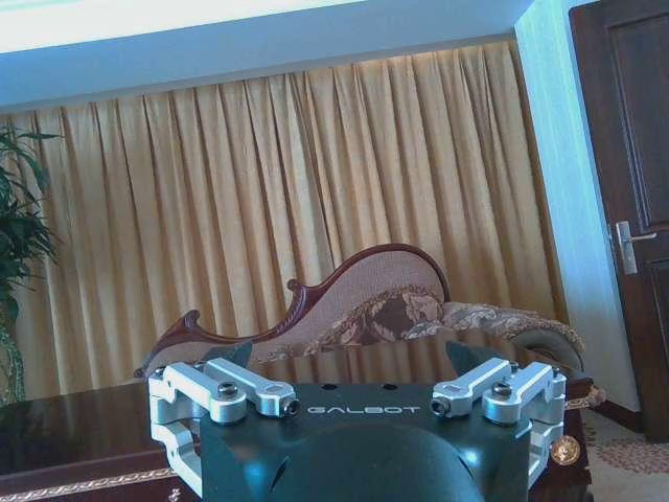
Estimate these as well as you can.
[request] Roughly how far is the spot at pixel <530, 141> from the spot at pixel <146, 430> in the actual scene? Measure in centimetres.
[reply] Around 284 cm, point to point.
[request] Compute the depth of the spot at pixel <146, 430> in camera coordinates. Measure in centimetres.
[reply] That's 65 cm.
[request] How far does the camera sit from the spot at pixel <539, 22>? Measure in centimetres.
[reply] Somewhere near 215 cm.
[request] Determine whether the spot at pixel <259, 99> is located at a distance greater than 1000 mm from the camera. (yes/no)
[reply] yes
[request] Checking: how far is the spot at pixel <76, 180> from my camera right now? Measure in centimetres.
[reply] 267 cm or so.
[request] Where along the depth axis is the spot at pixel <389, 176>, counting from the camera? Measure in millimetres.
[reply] Estimated at 2752 mm.
